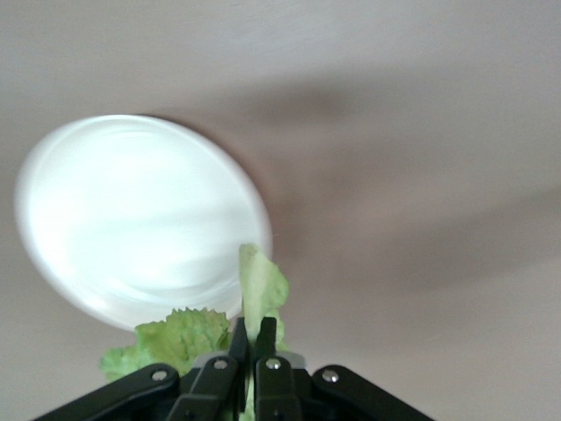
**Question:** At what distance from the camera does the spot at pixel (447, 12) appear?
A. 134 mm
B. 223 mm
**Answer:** B

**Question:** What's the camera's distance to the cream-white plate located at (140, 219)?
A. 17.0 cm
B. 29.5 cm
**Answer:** B

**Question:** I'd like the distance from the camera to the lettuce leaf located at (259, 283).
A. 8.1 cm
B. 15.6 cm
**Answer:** B

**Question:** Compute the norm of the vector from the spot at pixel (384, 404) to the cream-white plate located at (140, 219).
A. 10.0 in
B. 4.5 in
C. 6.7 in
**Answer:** A

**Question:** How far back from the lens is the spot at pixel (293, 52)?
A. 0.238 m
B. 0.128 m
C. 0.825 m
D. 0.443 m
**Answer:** A

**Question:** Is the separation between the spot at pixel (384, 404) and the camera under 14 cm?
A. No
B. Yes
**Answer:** B

